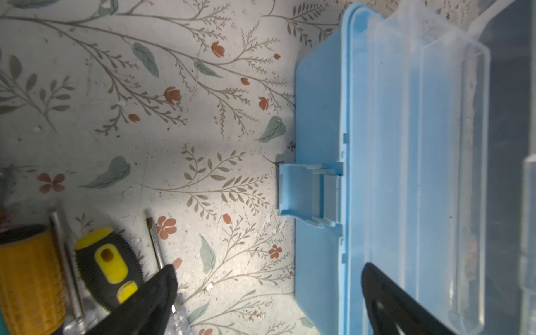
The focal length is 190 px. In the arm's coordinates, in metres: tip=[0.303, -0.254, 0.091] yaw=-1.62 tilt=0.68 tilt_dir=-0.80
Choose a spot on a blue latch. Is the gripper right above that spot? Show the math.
Blue latch: pixel (301, 191)
Where the gripper would land: (222, 231)
Gap right in the picture: about 0.061 m
Gap up in the picture: about 0.033 m
Picture right, in the arm's axes = (cos(yaw), sin(yaw)) = (cos(-1.62), sin(-1.62)) = (-0.049, -0.999)
Picture up, in the arm's axes = (-sin(yaw), cos(yaw)) = (0.999, -0.049)
Move = gap right * picture right + gap up * picture up = 0.061 * (-0.049, -0.999) + 0.033 * (0.999, -0.049) = (0.030, -0.063) m
Target = tip + move = (0.303, -0.254) + (0.030, -0.063) = (0.333, -0.317) m
Length of the move = sqrt(0.030^2 + (-0.063)^2) = 0.070 m
Lined up (within 0.02 m)? 0.070 >= 0.02, so no
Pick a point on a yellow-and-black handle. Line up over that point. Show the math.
Yellow-and-black handle: pixel (110, 266)
Where the gripper would land: (222, 231)
Gap right in the picture: about -0.072 m
Gap up in the picture: about -0.003 m
Picture right, in the arm's axes = (cos(yaw), sin(yaw)) = (cos(-1.62), sin(-1.62)) = (-0.049, -0.999)
Picture up, in the arm's axes = (-sin(yaw), cos(yaw)) = (0.999, -0.049)
Move = gap right * picture right + gap up * picture up = -0.072 * (-0.049, -0.999) + (-0.003) * (0.999, -0.049) = (0.001, 0.072) m
Target = tip + move = (0.303, -0.254) + (0.001, 0.072) = (0.304, -0.182) m
Length of the move = sqrt(0.001^2 + 0.072^2) = 0.072 m
Lined up before moving (within 0.02 m)? 0.072 >= 0.02, so no
